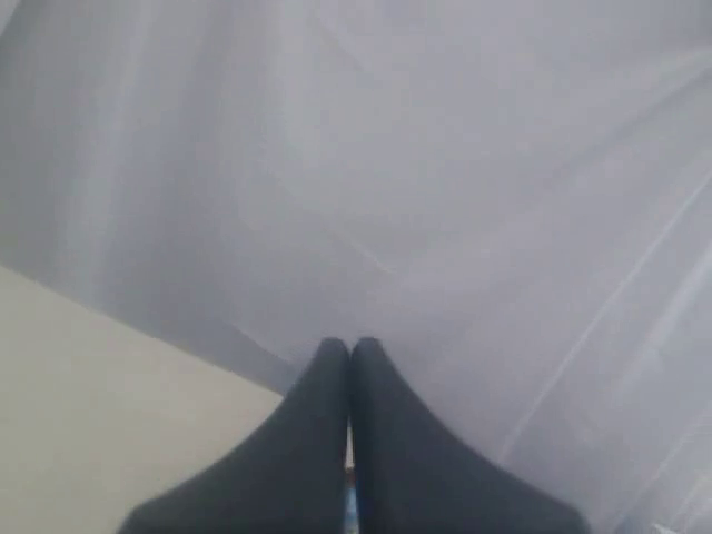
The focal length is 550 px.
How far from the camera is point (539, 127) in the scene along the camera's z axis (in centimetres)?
81.0

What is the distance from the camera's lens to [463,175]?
808mm

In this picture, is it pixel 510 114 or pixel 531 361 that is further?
pixel 531 361

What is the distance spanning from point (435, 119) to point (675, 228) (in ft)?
1.640

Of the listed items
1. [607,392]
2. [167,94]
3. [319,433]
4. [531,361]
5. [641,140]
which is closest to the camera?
[319,433]

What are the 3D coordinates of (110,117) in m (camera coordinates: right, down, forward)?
(-0.292, -0.150, 0.661)

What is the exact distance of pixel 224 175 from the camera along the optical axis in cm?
71.9

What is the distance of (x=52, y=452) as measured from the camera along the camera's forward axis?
46.2 cm

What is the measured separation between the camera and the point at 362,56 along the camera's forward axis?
71.8 cm

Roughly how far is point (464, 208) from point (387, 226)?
123mm

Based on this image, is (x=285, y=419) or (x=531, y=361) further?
(x=531, y=361)

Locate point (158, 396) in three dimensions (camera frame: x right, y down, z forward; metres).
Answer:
(-0.220, 0.173, 0.619)

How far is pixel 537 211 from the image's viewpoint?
867mm

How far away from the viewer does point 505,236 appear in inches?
34.17

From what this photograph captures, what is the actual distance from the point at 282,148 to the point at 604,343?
70.9 centimetres

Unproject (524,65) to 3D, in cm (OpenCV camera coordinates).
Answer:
(23.7, -24.8, 76.9)

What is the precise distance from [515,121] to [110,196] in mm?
561

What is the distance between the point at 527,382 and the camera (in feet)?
3.287

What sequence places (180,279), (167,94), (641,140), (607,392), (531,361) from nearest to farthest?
(167,94) < (180,279) < (641,140) < (531,361) < (607,392)

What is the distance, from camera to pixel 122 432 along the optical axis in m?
0.536

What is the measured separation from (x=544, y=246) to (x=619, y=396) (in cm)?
48.7

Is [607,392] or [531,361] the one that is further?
[607,392]

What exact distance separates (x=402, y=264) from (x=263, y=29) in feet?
1.247
